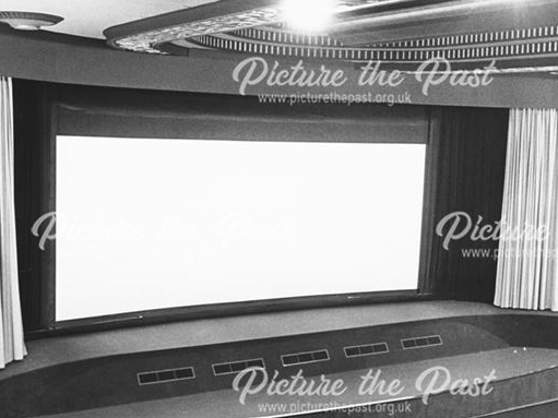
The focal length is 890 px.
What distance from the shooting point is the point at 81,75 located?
39.1 ft

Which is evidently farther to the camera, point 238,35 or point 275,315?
point 275,315

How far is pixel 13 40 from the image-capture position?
1105cm

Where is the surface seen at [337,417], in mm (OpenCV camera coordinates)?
(744, 2637, 11163)

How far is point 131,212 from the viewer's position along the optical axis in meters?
13.7

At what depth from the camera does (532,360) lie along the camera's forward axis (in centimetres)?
1506

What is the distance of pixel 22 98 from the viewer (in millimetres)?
12630

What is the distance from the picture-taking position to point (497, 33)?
33.1 ft

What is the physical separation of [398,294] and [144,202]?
531 cm

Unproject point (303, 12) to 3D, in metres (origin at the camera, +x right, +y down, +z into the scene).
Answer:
(0.22, -1.73, 7.92)

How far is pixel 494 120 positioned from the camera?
16690 mm

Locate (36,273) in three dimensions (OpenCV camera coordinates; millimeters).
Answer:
(-3381, 911, 12875)

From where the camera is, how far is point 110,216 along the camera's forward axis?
1348 cm

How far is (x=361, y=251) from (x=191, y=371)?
14.8ft

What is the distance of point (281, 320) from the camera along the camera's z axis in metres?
14.8

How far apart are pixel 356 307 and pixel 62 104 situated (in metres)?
6.25

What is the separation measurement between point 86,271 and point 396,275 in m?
5.93

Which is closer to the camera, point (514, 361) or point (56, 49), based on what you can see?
point (56, 49)

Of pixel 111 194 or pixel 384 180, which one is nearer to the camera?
pixel 111 194

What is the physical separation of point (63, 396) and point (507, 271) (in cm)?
860

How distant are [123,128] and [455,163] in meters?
6.38
